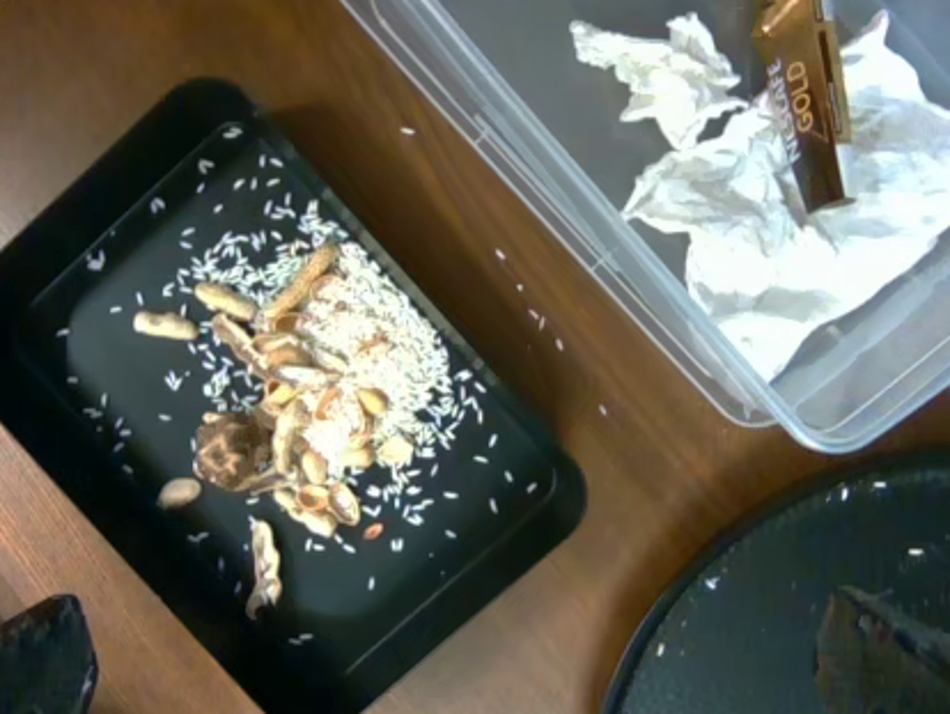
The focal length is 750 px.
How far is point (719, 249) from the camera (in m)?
0.355
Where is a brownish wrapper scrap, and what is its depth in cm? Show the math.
Position in the image: (797, 44)
Edge pixels: (770, 85), (840, 71)
Apparent size = √((840 - 770)² + (85 - 71)²) = 71 px
Actual size ≈ 3.1 cm
Distance = focal length × actual size / apparent size = 750 × 3.1 / 71 = 32.7 cm
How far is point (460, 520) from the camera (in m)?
0.377
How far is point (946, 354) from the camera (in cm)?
27.3
